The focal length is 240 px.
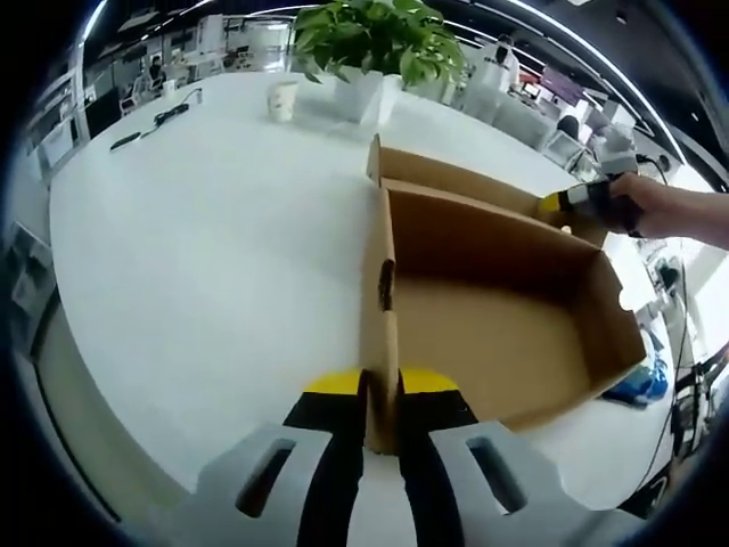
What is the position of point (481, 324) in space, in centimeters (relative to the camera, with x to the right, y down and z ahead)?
(9.6, 5.4, 19.9)

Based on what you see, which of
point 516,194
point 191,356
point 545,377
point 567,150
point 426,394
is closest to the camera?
point 426,394

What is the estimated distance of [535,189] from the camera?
1.545ft

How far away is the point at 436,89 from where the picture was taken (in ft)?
7.452

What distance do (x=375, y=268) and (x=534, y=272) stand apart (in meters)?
0.197

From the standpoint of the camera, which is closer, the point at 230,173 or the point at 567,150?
the point at 230,173

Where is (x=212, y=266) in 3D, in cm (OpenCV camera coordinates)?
(-15.4, 0.1, 19.1)

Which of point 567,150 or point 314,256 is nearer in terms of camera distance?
point 314,256

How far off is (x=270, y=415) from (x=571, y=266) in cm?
33.8

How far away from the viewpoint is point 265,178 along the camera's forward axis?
0.284m

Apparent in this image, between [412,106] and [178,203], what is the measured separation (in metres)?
0.731

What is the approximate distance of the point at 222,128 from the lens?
37.3 cm

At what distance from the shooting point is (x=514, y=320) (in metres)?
0.209

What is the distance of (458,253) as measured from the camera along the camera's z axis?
0.664 feet

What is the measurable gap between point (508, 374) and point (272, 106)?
568 millimetres

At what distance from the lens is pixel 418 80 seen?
0.352 m

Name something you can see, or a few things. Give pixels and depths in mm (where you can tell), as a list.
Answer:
- black cable (175,111)
- potted plant (376,46)
- paper cup (285,99): 376 mm
- white table (205,251): 198 mm
- open brown cardboard shoe box (501,331): 199 mm

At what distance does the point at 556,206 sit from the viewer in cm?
26.7
